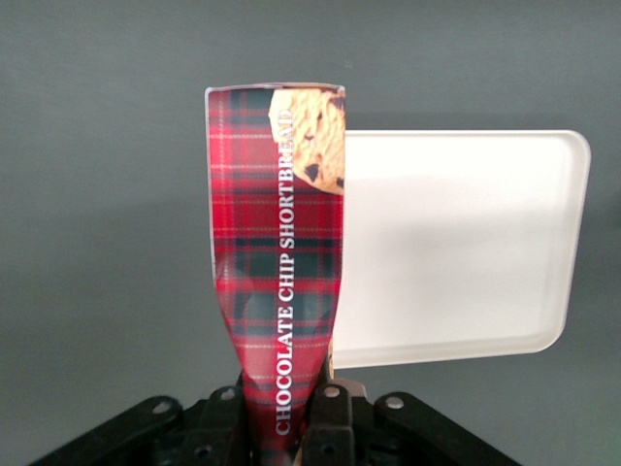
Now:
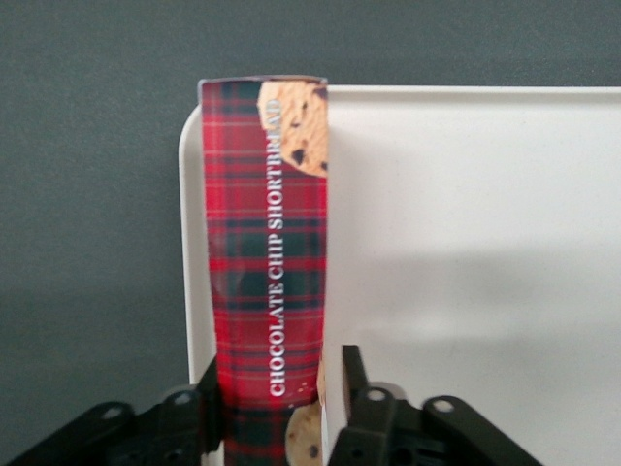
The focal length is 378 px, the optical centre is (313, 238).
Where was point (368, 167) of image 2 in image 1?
[352, 170]
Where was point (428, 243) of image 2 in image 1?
[382, 207]
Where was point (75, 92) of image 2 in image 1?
[201, 136]
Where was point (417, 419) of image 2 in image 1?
on the gripper
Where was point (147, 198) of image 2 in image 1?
hidden
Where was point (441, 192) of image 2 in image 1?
[389, 182]
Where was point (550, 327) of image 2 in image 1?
[443, 247]
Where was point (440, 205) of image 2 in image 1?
[388, 188]
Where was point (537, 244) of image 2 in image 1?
[436, 206]
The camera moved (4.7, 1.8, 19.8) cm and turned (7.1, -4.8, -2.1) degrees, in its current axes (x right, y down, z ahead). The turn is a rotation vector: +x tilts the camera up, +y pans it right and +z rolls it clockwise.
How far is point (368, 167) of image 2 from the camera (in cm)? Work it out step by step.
Match in image 1: (352, 170)
Lens distortion: small
Corrected for the turn = (352, 170) rotated by (-7.1, 4.8, 2.1) degrees = (385, 219)
Parallax in y = 219 - 167 = 52 px
Pixels from centre = 219 - 238 = -19 px
Depth = (focal length * move down - pixels from centre * move ahead) / parallax = (378 * 1.8 - (-19) * 19.8) / 52 = (680.4 - (-376.2)) / 52 = 1056.6 / 52 = 20.3 cm
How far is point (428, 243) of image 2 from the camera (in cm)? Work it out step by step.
Match in image 1: (382, 207)
Lens distortion: small
Corrected for the turn = (382, 207) rotated by (-7.1, 4.8, 2.1) degrees = (415, 257)
Parallax in y = 257 - 243 = 14 px
Pixels from centre = 257 - 238 = 19 px
Depth = (focal length * move down - pixels from centre * move ahead) / parallax = (378 * 1.8 - 19 * 19.8) / 14 = (680.4 - 376.2) / 14 = 304.2 / 14 = 21.7 cm
